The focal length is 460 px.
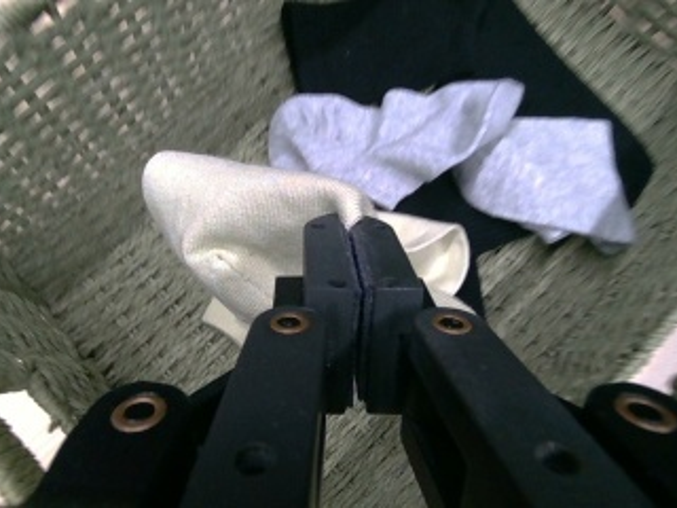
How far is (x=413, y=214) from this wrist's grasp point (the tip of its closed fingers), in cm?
15.1

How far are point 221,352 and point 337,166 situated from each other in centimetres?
11.9

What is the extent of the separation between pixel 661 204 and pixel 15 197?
354mm

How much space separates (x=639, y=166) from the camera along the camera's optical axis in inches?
10.86

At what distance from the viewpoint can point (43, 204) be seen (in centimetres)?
23.7

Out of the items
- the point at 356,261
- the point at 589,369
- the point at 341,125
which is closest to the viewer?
the point at 356,261

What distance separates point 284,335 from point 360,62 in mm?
243

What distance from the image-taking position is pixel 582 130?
0.267 metres

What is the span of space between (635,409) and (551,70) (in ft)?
0.893

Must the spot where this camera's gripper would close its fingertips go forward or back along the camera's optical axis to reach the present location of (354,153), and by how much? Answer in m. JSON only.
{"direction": "forward", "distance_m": 0.139}

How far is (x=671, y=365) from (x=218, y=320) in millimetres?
204

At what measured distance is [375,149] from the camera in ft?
0.811

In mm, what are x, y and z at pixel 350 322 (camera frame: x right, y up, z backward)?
(2, -13, -87)

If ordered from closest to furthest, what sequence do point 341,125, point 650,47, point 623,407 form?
point 623,407, point 341,125, point 650,47

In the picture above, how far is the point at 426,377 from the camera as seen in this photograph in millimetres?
72

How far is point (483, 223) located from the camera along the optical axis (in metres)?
0.257

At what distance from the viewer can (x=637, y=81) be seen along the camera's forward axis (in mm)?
294

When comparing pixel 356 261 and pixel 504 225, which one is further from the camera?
pixel 504 225

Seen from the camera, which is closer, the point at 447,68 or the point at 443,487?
the point at 443,487

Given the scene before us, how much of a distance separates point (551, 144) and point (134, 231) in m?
0.238

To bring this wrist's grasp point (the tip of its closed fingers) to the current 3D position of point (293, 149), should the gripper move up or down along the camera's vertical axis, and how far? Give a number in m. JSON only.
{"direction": "up", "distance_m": 0.060}

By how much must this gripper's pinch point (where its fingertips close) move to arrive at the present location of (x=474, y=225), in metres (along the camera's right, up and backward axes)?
(0.071, 0.018, -0.145)

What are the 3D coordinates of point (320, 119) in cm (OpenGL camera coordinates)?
(-1.0, 7.5, -25.5)

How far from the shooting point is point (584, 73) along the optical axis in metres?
0.293

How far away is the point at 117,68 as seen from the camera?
211mm

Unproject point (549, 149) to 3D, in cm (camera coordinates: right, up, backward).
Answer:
(11.3, 5.7, -25.4)

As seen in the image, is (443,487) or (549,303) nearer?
(443,487)
